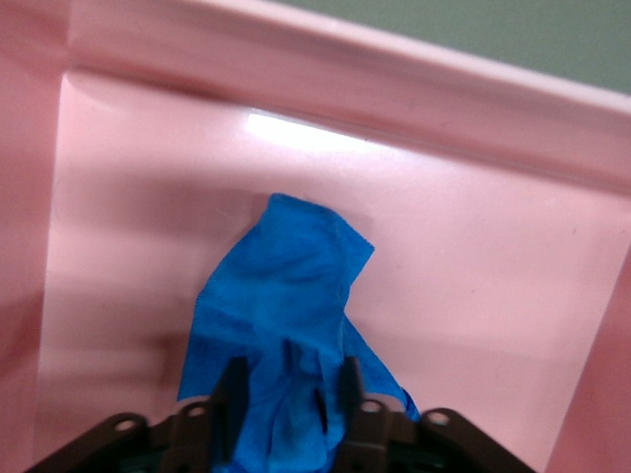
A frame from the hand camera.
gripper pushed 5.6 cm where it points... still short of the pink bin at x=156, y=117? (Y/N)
N
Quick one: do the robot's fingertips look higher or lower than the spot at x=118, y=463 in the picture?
Higher.
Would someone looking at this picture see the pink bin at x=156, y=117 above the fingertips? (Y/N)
Y.
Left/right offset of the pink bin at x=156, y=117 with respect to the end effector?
6.4 cm to the left.
